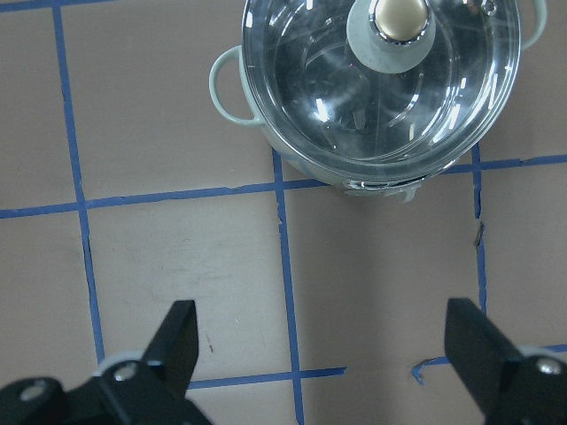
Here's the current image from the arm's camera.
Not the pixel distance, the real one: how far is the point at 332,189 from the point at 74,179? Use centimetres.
30.7 cm
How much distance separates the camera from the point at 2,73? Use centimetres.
48.1 cm
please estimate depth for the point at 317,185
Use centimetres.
49.7 cm
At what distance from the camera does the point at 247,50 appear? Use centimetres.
35.2 cm
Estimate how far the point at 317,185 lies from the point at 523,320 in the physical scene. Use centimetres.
30.6 cm
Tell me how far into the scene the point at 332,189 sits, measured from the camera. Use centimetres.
49.8 cm
